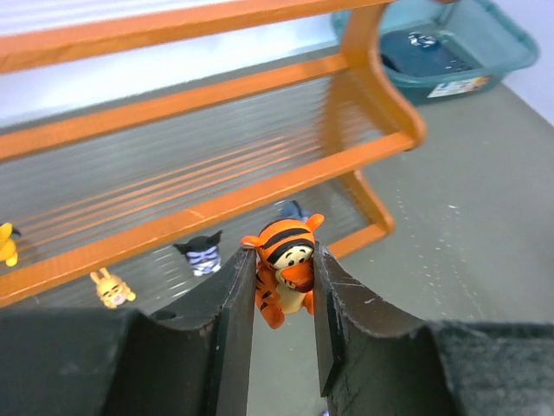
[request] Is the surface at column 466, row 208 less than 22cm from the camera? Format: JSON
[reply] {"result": false}
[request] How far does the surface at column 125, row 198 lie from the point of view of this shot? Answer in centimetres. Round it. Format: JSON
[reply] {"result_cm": 27}
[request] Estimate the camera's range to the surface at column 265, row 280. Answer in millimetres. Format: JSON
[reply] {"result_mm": 138}
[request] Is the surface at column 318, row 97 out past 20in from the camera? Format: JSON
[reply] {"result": false}
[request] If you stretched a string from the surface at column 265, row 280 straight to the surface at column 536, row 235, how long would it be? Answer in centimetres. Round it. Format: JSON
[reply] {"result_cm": 53}
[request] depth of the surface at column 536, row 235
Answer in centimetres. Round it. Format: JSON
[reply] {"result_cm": 50}
